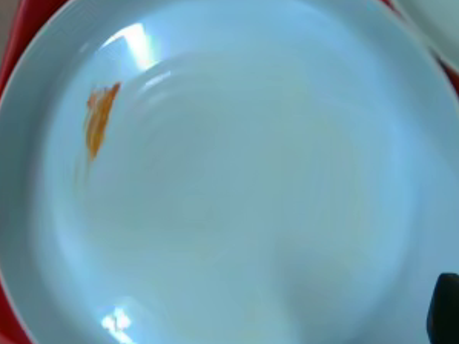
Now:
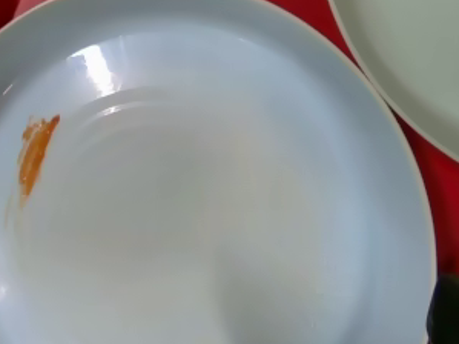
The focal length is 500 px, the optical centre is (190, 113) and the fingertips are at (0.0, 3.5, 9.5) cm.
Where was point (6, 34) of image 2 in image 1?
[68, 11]
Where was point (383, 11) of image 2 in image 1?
out of view
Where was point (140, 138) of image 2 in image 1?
[193, 99]
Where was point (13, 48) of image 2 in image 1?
[73, 24]
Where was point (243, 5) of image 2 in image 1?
out of view
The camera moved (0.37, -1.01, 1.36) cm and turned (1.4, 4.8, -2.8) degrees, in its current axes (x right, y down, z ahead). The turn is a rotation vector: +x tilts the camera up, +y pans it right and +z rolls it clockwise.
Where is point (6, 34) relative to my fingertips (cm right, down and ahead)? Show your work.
Match in image 1: (68, 11)
Lens distortion: small
Corrected for the turn = (68, 11) rotated by (-1.4, -4.8, 2.8) degrees = (28, 14)
Disparity in x = 28 − 6 = 22 px
Pixels from centre = 28 − 190 = -162 px
Depth = (focal length × move right − pixels from centre × move ahead) ÷ disparity = (500 × 0.37 − (-162) × 1.36) ÷ 22 = (185 − (-220.32)) ÷ 22 = 405.32 ÷ 22 = 18.4 cm
Right of the camera = (x − centre x) × depth ÷ focal length = (6 − 190) × 18.4 ÷ 500 = -6.8 cm
Down from the camera = (y − centre y) × depth ÷ focal length = (34 − 113) × 18.4 ÷ 500 = -2.9 cm
Offset = (right, down, depth) − fingertips = (-6.8, -2.9, 18.4) − (0.0, 3.5, 9.5) = (-6.8, -6.4, 8.9) cm
Would closing now pinch that exact spot? no
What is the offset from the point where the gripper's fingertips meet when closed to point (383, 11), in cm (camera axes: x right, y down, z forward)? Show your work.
Match in image 1: out of view, so can't triangulate
Estimated depth ≈ 17.3 cm
Right of the camera = (x − centre x) × depth ÷ focal length = (383 − 190) × 17.3 ÷ 500 = 6.7 cm
Down from the camera = (y − centre y) × depth ÷ focal length = (11 − 113) × 17.3 ÷ 500 = -3.5 cm
Offset = (right, down, depth) − fingertips = (6.7, -3.5, 17.3) − (0.0, 3.5, 9.5) = (6.7, -7.0, 7.8) cm
Would closing now pinch that exact spot? no
